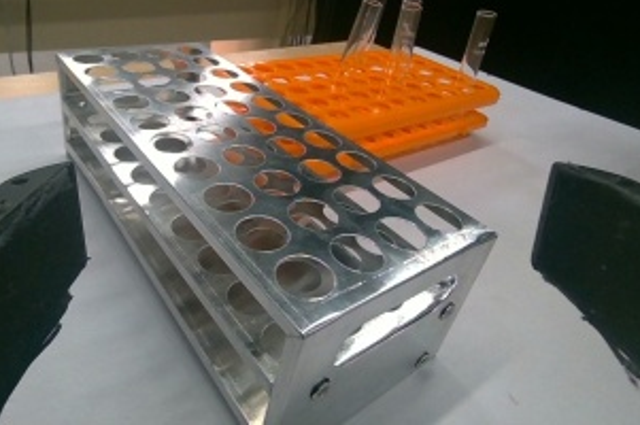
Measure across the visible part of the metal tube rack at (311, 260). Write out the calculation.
Physical size ≈ 12.4 cm
Opposite edges: (174, 317), (305, 113)
Size in the image = √((305 - 174)² + (317 - 113)²) = 242 px
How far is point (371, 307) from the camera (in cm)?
14.2
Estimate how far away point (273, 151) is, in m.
0.210
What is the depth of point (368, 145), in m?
0.348
